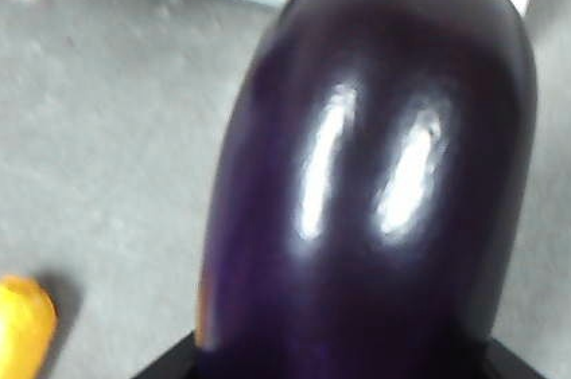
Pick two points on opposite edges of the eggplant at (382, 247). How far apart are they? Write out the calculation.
Actual span ≈ 4.6 cm
Edge pixels: (208, 215), (504, 270)
Apparent span = √((504 - 208)² + (270 - 215)²) = 301 px
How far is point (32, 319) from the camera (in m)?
0.296
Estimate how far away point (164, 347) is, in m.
0.308
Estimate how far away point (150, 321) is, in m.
0.313
